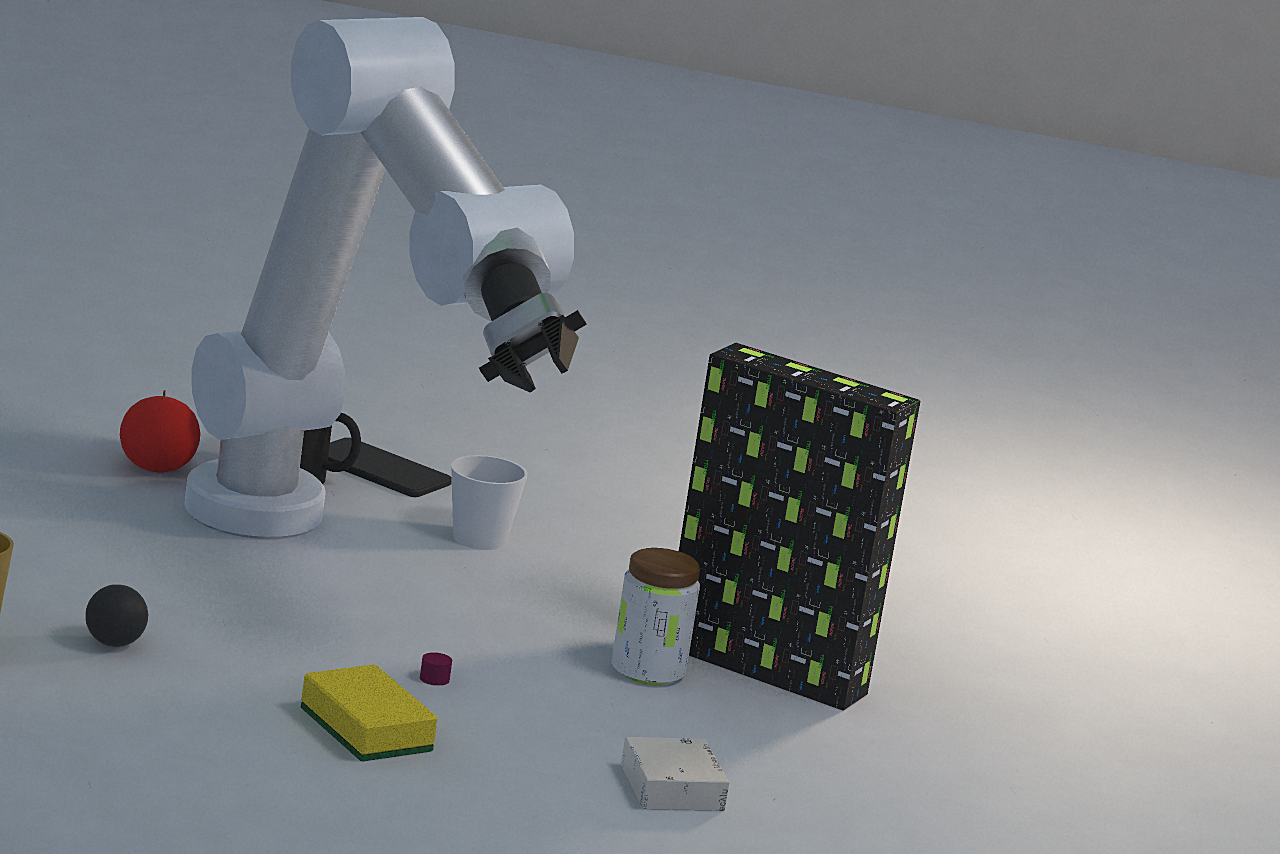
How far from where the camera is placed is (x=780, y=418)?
3242 mm

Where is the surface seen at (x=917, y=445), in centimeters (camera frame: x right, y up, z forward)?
(31.9, -2.1, 401.7)

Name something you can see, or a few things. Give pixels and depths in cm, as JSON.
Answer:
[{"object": "box", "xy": [794, 521], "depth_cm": 326.0}, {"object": "phone", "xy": [389, 469], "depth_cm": 368.1}]

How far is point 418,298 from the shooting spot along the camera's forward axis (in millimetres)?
4261

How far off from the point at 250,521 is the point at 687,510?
17.93 inches

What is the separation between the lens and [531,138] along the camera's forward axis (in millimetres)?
5025

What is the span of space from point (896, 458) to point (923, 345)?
1173 millimetres

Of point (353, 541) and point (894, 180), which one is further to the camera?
point (894, 180)

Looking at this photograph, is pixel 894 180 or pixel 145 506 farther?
pixel 894 180

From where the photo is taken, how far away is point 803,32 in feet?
18.033

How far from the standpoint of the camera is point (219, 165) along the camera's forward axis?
4.673 meters

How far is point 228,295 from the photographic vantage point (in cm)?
416.9

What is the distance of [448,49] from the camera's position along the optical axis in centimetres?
327.6

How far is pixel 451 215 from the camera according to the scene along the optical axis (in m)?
3.223

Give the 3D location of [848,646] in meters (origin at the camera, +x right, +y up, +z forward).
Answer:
(0.194, -0.205, 3.263)

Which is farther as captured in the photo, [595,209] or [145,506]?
[595,209]

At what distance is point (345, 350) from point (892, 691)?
97.2 centimetres

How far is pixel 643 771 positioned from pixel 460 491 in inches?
22.25
